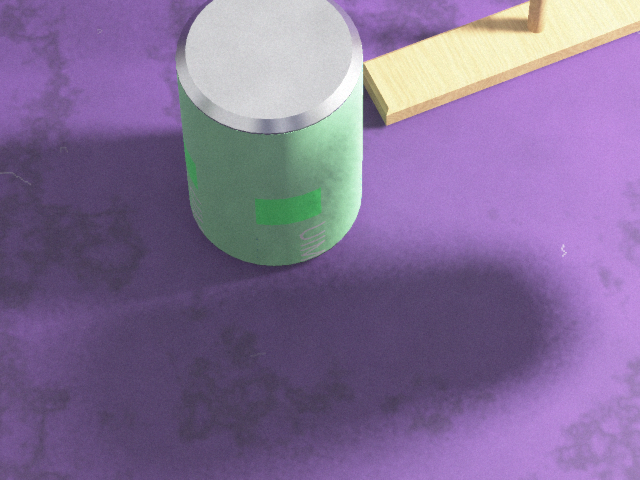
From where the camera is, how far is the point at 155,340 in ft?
3.437

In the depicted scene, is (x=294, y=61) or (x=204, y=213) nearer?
(x=294, y=61)

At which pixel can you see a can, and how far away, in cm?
(272, 126), 97.3 cm

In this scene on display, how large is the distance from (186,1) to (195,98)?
166 mm

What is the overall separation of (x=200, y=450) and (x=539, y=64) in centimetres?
23.7

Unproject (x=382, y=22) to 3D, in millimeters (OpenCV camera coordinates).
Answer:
(28, -98, 1131)

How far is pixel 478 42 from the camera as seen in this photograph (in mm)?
1110

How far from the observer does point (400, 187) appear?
1.085 meters

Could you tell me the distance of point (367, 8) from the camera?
113.5 cm

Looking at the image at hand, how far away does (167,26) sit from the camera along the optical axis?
113.1 centimetres

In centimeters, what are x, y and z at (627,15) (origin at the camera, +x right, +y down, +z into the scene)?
(13.7, -10.0, 111.6)

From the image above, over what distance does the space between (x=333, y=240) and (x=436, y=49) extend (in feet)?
0.351

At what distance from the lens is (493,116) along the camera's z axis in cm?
110.4

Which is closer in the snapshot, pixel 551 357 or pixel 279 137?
pixel 279 137

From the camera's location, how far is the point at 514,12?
1.118 metres

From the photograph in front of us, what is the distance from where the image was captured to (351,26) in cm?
99.7

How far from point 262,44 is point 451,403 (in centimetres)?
16.8
